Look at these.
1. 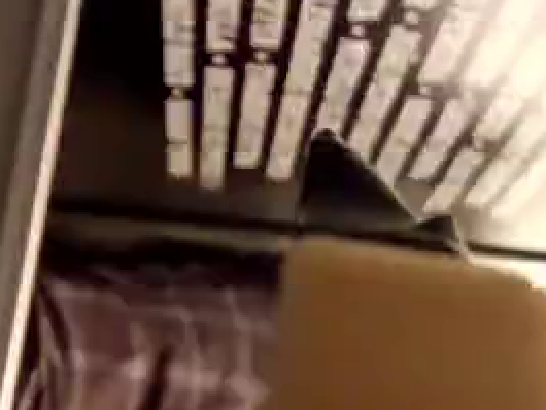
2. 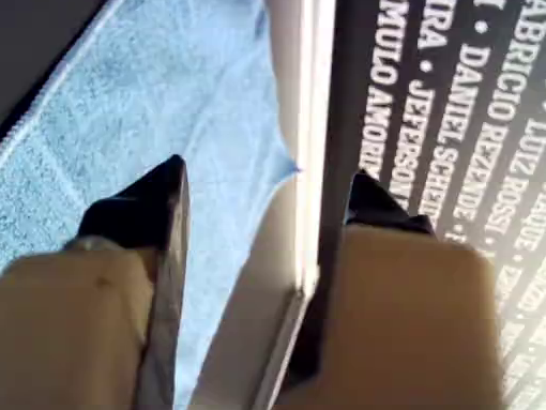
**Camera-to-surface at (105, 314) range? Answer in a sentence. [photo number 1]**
Looking through the camera, the surface at (105, 314) is about 132 cm away.

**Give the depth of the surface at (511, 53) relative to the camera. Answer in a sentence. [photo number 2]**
The surface at (511, 53) is at a depth of 55 cm.

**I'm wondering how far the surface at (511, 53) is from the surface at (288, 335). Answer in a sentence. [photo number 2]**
Between the surface at (288, 335) and the surface at (511, 53), the distance is 48 cm.

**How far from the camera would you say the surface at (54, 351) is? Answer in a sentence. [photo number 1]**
Judging by eye, the surface at (54, 351) is 128 cm from the camera.

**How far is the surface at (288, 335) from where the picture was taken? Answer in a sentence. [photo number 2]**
Relative to the camera, the surface at (288, 335) sits at a depth of 81 cm.

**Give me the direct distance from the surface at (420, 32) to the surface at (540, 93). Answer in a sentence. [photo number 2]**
Taking depth into account, the surface at (420, 32) and the surface at (540, 93) are 14 cm apart.

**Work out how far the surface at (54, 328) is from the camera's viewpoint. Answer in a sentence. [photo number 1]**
The z-distance from the camera to the surface at (54, 328) is 129 cm.

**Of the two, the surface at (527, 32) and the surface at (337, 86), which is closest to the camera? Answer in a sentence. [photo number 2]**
Weighing the surface at (527, 32) against the surface at (337, 86) for camera distance, the nearer is the surface at (527, 32).

